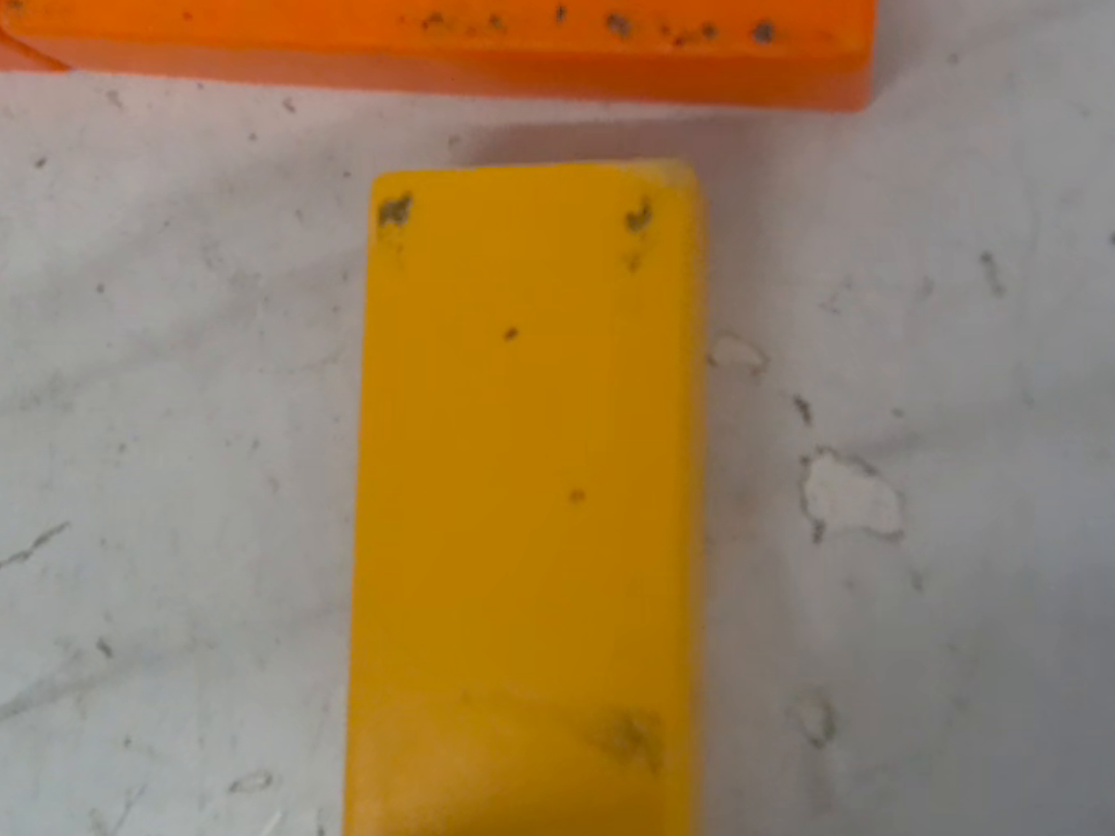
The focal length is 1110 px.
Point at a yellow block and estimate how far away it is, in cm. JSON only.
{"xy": [523, 496], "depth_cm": 8.5}
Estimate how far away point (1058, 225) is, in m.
0.092
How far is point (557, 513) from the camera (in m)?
0.085
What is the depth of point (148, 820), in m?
0.111
